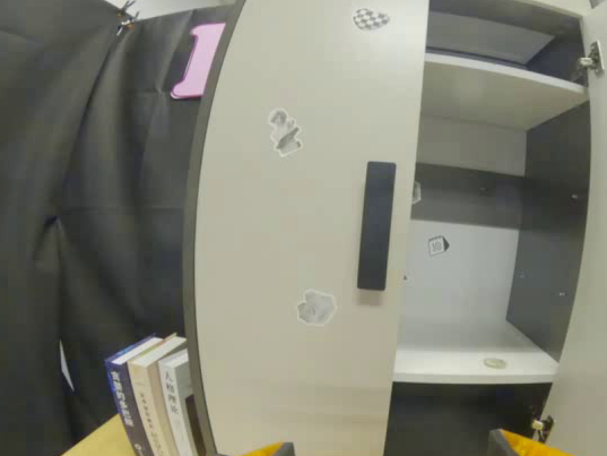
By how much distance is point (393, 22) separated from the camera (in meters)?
0.244

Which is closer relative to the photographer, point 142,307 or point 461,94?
point 461,94

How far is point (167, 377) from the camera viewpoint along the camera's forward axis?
309mm

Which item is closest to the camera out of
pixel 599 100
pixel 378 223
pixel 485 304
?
pixel 378 223

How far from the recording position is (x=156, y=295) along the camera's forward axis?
72.4cm

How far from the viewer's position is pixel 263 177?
25.5 cm

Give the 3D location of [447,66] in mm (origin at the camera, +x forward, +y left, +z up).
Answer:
(380, -161, 232)

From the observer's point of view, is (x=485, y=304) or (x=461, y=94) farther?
(x=485, y=304)

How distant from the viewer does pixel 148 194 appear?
731mm

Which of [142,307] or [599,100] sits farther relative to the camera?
[142,307]

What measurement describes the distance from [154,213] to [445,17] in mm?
675

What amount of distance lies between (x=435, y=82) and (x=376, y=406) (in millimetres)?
456

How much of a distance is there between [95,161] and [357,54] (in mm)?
723

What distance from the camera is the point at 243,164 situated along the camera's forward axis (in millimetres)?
258

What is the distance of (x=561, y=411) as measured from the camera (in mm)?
317

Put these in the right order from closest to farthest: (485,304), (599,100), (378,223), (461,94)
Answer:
(378,223), (599,100), (461,94), (485,304)

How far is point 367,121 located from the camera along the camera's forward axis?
245 mm

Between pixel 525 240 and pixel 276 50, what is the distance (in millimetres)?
557

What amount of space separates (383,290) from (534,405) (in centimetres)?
44.7

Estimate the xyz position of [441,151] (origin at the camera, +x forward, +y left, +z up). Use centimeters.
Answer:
(62.3, -24.7, 16.8)

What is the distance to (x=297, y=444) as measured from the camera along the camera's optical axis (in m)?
0.252

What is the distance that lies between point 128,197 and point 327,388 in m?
0.667

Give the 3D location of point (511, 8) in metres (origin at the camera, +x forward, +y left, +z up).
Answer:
(0.360, -0.259, 0.368)
